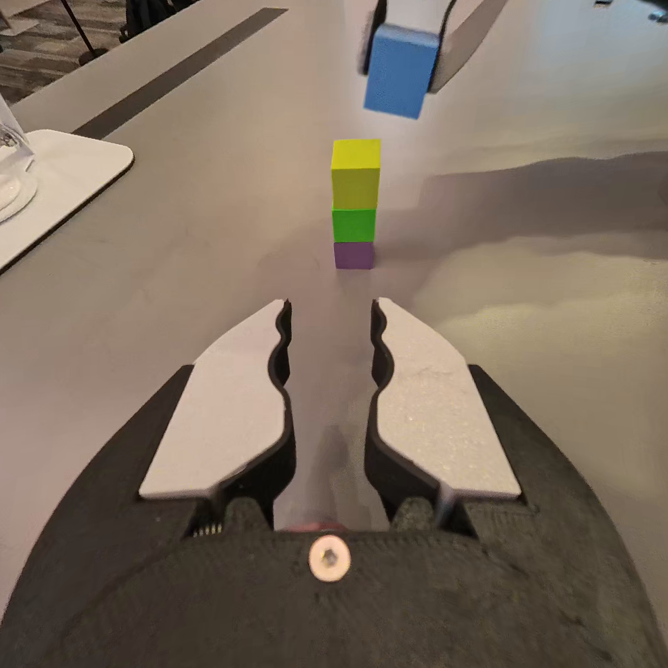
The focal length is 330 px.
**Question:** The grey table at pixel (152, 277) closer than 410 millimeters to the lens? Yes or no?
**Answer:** Yes.

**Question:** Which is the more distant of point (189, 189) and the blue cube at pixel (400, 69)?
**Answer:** Point (189, 189).

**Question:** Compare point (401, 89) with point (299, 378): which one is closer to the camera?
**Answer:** Point (401, 89).

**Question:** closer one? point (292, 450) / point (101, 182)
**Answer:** Point (292, 450).

